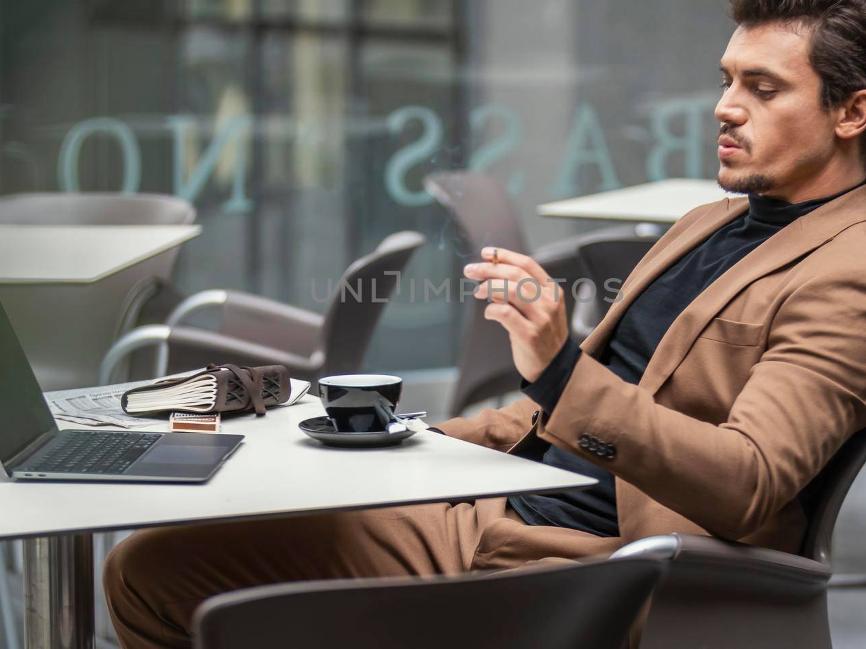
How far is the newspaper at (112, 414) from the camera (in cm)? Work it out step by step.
Edge pixels: (53, 415), (310, 387)
True span ≈ 31.2 cm
Apparent span = √((310 - 53)² + (415 - 387)²) = 259 px
Focal length ≈ 2740 px
Depth = focal length × true span / apparent span = 2740 × 31.2 / 259 = 330.1 cm
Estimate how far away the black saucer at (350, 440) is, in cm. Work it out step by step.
Edge pixels: (299, 423), (408, 438)
True span ≈ 12.6 cm
Apparent span = √((408 - 299)² + (438 - 423)²) = 110 px
Depth = focal length × true span / apparent span = 2740 × 12.6 / 110 = 313.9 cm
